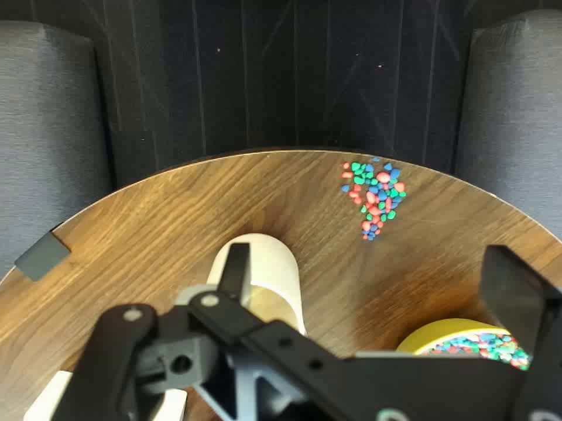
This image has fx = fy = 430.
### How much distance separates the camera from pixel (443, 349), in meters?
approx. 0.392 m

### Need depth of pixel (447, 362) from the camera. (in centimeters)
approx. 9.4 cm

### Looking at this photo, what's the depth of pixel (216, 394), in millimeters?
approx. 111 mm

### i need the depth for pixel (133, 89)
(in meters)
approx. 1.344 m

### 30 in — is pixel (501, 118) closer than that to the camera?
no

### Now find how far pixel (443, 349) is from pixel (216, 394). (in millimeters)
approx. 337 mm

